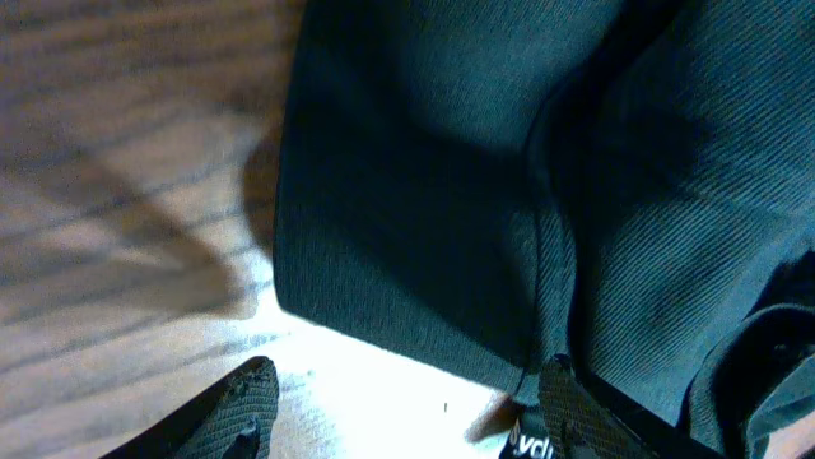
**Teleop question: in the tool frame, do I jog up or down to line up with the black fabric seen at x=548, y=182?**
The gripper should go up.

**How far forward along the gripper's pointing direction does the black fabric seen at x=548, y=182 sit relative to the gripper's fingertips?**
Roughly 3 centimeters ahead of the tips.

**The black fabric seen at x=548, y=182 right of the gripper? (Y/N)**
Y

